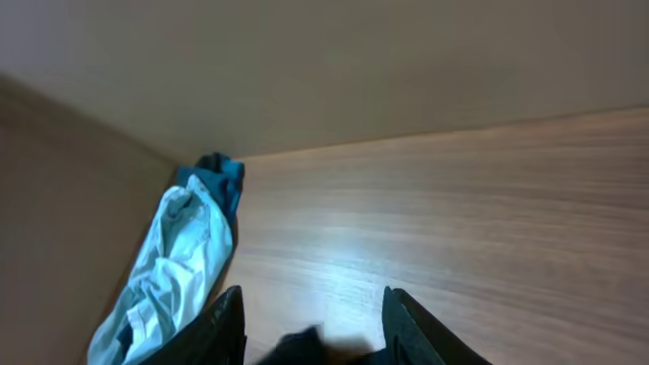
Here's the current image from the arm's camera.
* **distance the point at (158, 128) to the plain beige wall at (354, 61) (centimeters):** 62.6
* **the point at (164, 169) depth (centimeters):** 111.6
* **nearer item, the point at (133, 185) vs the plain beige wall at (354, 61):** plain beige wall at (354, 61)
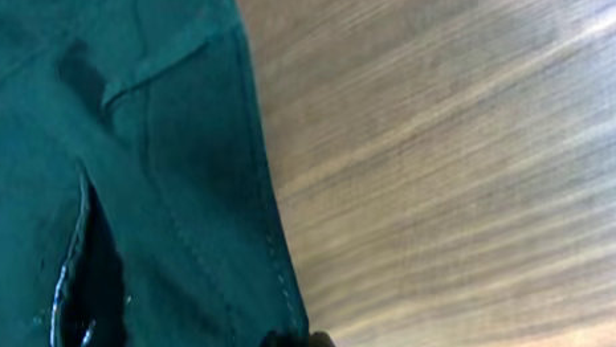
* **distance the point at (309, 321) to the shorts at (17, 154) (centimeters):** 17.6
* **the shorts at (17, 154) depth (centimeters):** 22.4
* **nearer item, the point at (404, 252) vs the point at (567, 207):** point at (567, 207)
